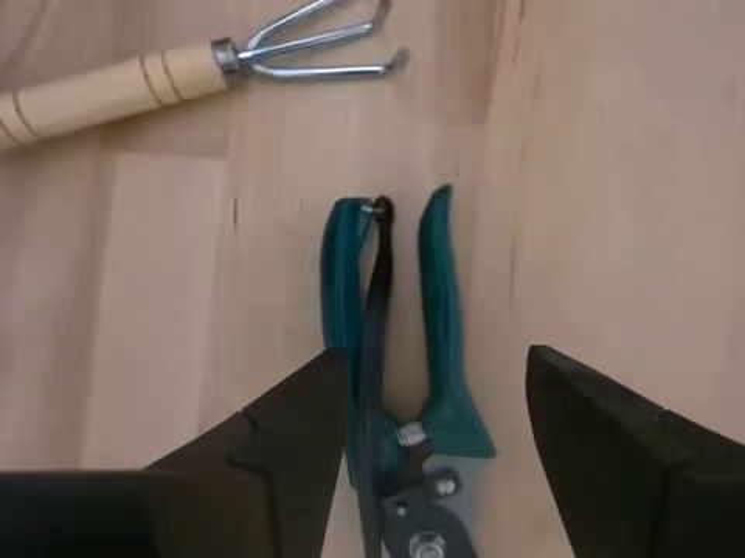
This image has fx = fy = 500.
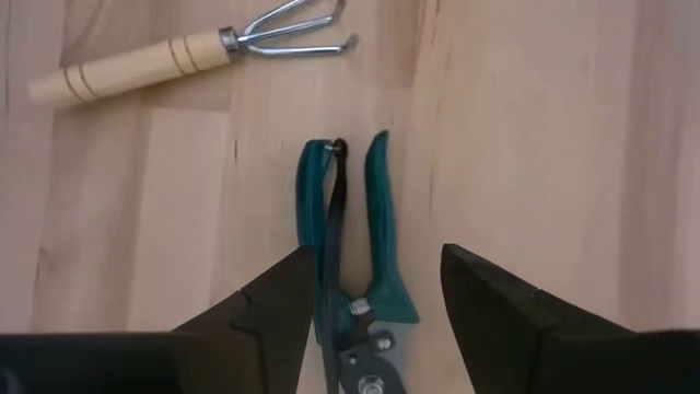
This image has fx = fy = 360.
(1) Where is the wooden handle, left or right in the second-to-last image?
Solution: left
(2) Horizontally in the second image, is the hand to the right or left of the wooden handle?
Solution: right
